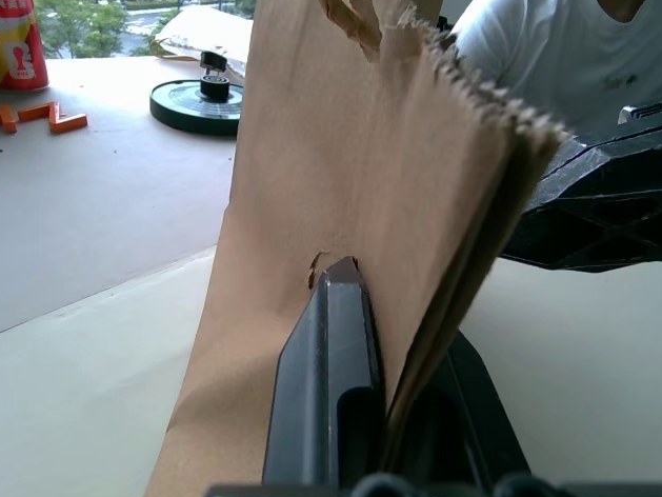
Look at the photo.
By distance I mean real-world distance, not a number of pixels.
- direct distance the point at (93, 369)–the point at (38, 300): 2.2 inches.
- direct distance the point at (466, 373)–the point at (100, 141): 14.6 inches.
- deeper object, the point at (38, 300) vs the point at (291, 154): The point at (38, 300).
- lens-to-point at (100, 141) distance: 13.6 inches.
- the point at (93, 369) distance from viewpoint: 6.6 inches.
